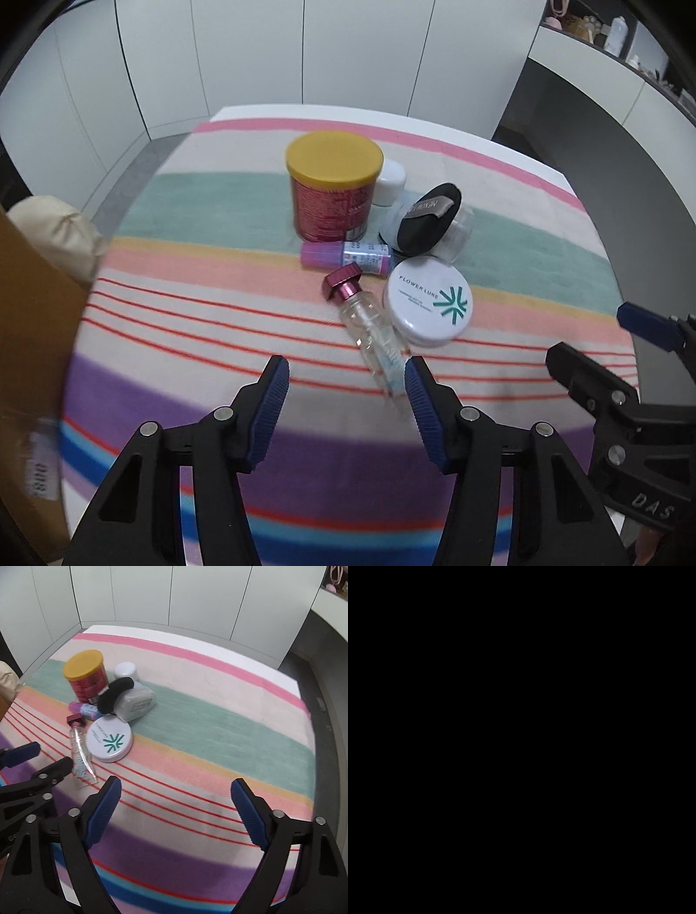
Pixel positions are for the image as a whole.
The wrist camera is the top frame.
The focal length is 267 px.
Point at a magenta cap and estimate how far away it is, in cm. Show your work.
Position in the image: (342, 280)
Edges: (323, 294), (361, 273)
Size in pixels = sqrt((361 - 323)^2 + (294 - 273)^2) = 43 px
True size ≈ 2.5 cm
Depth = focal length * true size / size in pixels = 267 * 2.5 / 43 = 15.5 cm
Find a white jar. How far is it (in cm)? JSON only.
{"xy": [389, 180], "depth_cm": 18.3}
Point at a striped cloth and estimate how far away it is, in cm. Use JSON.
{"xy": [196, 314], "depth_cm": 14.9}
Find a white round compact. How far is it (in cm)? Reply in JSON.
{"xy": [428, 302], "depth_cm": 14.8}
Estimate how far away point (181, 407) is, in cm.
12.3
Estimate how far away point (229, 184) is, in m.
0.202
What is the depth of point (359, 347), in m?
0.150
